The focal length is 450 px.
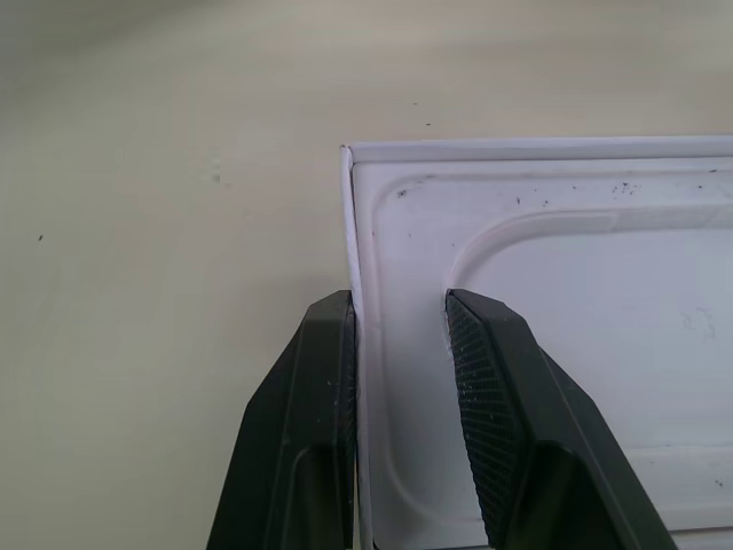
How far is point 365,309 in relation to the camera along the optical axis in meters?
0.10

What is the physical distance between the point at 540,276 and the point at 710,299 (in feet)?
0.14

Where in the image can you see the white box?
(550, 343)

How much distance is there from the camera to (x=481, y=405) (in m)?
0.07

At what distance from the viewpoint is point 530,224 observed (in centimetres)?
11.7

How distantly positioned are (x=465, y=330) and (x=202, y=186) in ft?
0.30

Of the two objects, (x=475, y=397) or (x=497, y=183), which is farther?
(x=497, y=183)

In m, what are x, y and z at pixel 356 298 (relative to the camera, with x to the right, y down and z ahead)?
(-0.001, 0.005, 0.098)

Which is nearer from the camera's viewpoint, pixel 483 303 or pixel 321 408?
pixel 321 408

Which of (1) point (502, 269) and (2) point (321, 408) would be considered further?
(1) point (502, 269)

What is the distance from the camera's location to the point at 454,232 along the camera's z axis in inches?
4.47

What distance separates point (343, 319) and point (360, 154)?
55 millimetres

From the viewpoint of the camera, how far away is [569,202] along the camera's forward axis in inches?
4.66

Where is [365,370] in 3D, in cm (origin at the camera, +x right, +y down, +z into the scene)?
(0.1, 2.0, 9.4)

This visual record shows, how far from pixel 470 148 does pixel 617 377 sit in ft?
0.21

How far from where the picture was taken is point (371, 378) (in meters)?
0.09

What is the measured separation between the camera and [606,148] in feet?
0.40

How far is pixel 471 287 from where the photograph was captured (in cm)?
11.2
